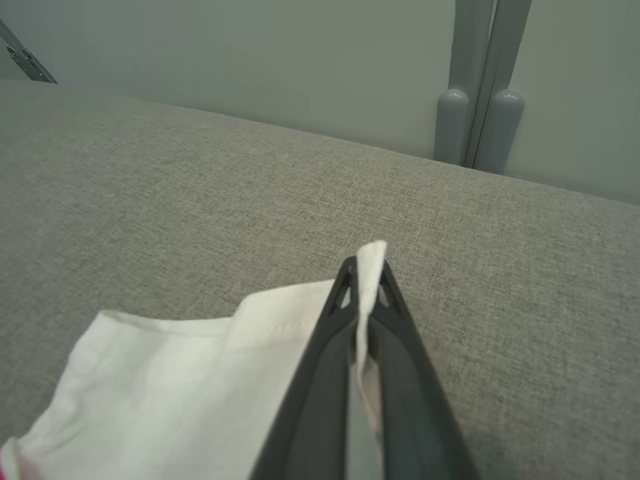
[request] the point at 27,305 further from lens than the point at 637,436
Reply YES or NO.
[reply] YES.
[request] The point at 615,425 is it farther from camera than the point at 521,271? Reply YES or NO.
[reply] NO.
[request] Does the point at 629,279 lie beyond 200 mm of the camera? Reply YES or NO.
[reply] NO.
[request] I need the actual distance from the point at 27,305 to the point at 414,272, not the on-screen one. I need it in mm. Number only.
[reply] 156
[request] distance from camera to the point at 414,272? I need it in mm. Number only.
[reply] 122
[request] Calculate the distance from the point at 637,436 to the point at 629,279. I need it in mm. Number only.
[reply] 54
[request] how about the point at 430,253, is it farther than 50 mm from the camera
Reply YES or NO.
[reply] YES.
